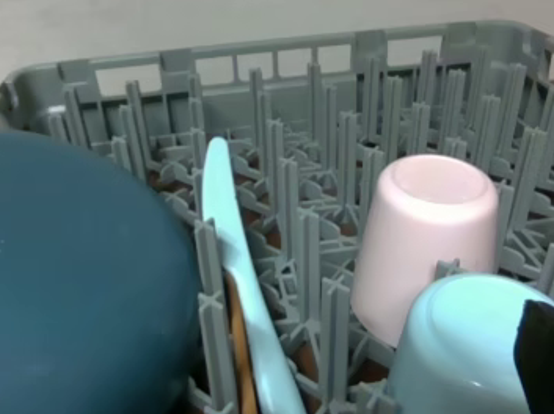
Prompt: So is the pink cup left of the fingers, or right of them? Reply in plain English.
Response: Right, no doubt.

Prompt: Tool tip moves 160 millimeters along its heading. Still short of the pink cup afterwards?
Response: Nope

